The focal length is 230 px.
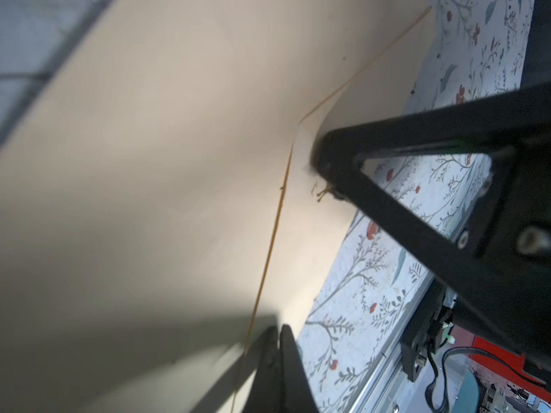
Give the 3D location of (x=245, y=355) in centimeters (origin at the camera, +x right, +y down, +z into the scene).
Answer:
(-1.2, 5.5, 9.1)

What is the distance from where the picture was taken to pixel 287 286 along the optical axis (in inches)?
3.83

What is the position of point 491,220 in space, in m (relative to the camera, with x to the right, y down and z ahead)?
(0.070, 0.004, 0.074)

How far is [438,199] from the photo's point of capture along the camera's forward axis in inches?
7.79

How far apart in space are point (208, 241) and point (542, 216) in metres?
0.089

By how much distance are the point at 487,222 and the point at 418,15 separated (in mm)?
107

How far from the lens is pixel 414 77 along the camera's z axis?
0.131 metres

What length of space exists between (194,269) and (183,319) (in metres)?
0.015

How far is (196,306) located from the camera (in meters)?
0.072

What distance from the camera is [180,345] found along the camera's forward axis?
0.072m

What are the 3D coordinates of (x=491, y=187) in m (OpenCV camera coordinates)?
(0.076, -0.006, 0.080)

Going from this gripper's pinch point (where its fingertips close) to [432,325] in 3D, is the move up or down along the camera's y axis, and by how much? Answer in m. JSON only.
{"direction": "down", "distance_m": 0.059}

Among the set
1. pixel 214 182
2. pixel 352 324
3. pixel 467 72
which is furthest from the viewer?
pixel 467 72

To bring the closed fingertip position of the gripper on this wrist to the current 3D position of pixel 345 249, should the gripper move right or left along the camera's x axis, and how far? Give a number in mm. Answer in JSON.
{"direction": "right", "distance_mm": 37}

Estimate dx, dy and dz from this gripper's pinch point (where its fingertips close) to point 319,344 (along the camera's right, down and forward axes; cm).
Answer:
(2.3, 1.8, 2.9)

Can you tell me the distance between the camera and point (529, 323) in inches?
2.15

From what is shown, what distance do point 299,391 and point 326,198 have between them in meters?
0.065

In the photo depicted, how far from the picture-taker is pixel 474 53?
7.34 inches

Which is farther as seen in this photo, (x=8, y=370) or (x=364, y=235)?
(x=364, y=235)

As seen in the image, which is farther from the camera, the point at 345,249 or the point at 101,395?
the point at 345,249

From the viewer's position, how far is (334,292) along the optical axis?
122 mm

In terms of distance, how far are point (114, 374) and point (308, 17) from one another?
0.109m

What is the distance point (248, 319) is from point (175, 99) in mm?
73

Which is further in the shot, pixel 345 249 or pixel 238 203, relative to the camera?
pixel 345 249

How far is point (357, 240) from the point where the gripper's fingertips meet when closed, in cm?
6.5

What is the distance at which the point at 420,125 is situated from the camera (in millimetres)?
70

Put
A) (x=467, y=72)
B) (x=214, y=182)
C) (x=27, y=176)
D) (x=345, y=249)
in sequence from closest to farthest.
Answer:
(x=27, y=176) < (x=214, y=182) < (x=345, y=249) < (x=467, y=72)
